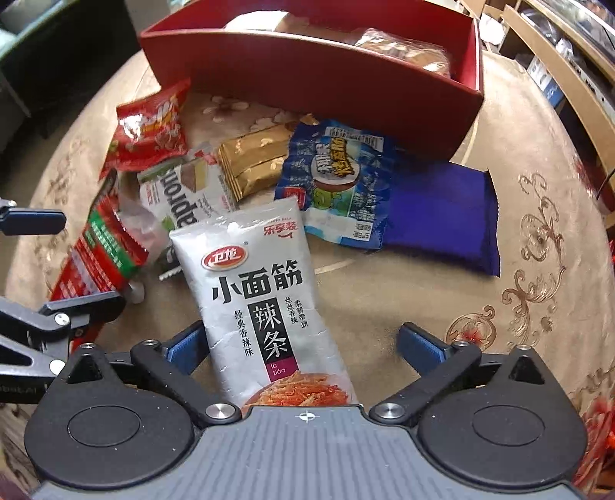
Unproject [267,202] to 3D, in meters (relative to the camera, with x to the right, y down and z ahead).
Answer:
(-0.025, -0.036, 0.175)

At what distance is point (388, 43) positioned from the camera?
192mm

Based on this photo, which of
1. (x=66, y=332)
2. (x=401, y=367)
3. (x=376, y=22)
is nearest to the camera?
(x=66, y=332)

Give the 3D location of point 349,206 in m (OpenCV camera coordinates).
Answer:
(0.023, -0.030, 0.156)

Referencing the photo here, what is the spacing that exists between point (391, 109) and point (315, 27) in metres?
0.20

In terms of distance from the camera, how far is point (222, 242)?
121 millimetres

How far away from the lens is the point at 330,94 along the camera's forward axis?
0.17 m

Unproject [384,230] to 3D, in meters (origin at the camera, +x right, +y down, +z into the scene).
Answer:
(0.044, -0.016, 0.158)

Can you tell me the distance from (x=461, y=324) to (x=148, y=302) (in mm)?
186

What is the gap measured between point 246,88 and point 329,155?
0.10m

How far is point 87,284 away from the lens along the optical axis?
0.439 feet

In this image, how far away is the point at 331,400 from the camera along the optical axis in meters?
0.11

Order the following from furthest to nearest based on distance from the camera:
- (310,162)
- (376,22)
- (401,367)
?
1. (376,22)
2. (310,162)
3. (401,367)

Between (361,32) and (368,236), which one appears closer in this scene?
(368,236)

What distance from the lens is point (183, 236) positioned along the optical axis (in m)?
0.12

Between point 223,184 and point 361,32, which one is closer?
point 223,184

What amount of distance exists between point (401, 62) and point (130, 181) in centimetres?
19.8

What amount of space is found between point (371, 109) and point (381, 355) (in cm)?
15.1

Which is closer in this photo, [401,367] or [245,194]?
[401,367]

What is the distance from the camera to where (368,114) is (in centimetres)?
17.1

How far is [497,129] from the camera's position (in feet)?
0.65

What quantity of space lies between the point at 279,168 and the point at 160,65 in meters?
0.17

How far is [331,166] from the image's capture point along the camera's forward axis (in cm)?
16.2
